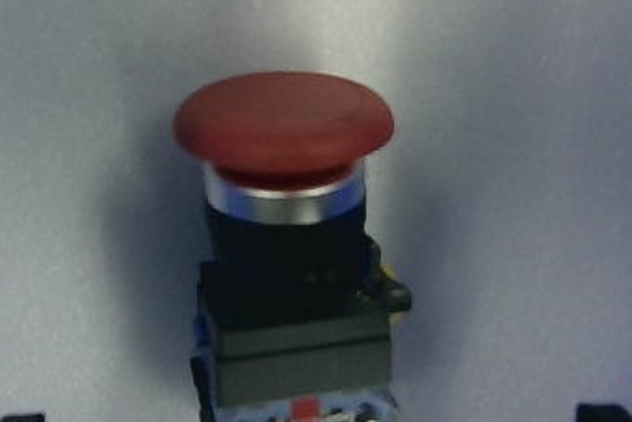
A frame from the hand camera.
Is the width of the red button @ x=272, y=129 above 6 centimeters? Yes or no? no
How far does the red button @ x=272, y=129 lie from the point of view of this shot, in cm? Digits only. 14.6
